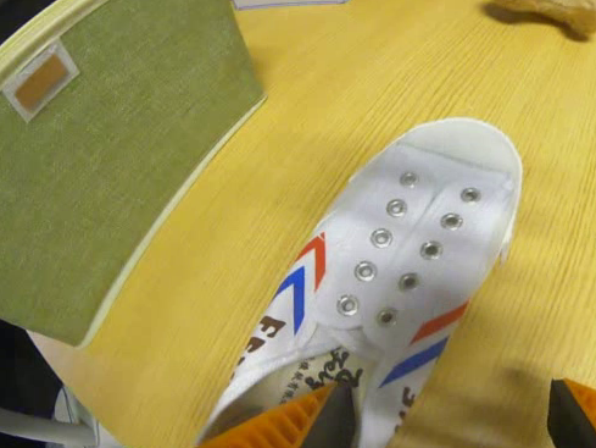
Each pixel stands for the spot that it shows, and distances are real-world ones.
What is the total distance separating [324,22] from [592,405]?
1.492 feet

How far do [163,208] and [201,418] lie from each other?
0.17 meters

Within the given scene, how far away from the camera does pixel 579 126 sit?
223 millimetres

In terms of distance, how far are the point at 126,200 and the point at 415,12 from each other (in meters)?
0.35

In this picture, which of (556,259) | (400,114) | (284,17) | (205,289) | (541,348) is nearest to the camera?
(541,348)

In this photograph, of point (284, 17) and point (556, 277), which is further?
point (284, 17)

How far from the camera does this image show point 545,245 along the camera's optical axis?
0.614ft

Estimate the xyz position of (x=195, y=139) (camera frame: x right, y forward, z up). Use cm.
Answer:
(-8.0, 28.8, 6.9)

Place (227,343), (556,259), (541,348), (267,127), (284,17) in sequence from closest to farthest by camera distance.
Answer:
1. (541,348)
2. (556,259)
3. (227,343)
4. (267,127)
5. (284,17)

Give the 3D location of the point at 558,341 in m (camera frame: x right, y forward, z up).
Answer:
(0.124, 0.158, -0.068)

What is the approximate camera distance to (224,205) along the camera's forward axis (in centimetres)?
27.8

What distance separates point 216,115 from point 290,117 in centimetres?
6.0

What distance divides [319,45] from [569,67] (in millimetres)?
239

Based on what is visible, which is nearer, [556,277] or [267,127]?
[556,277]

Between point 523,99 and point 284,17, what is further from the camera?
point 284,17

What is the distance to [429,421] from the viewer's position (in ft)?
0.53

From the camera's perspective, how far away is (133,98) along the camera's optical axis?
0.23m

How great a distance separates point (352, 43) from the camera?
1.166 feet

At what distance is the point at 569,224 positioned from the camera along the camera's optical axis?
0.19 m

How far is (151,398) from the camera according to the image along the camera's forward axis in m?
0.22

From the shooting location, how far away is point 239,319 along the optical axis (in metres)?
0.23

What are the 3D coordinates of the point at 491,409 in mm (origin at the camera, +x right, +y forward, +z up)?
(83, 153, -102)

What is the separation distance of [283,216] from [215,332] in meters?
0.09
